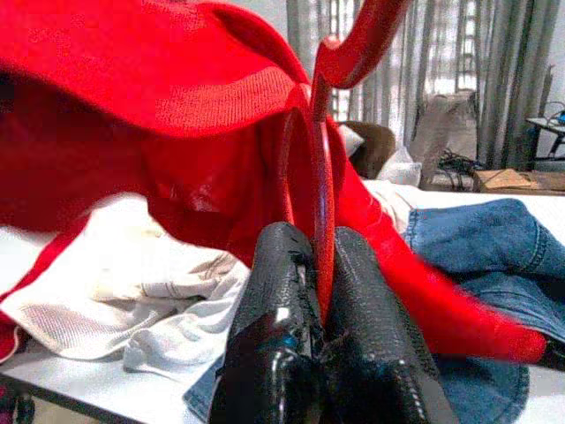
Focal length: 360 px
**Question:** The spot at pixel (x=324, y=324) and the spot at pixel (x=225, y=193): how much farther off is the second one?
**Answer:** It's 0.101m deeper.

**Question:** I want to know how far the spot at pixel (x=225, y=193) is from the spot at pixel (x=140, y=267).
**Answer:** Best guess: 0.286m.

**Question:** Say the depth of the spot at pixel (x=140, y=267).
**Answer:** Roughly 0.408m from the viewpoint.

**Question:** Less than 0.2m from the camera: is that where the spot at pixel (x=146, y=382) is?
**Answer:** no

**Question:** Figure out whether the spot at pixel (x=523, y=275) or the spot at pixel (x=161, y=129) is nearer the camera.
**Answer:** Pretty sure it's the spot at pixel (x=161, y=129).

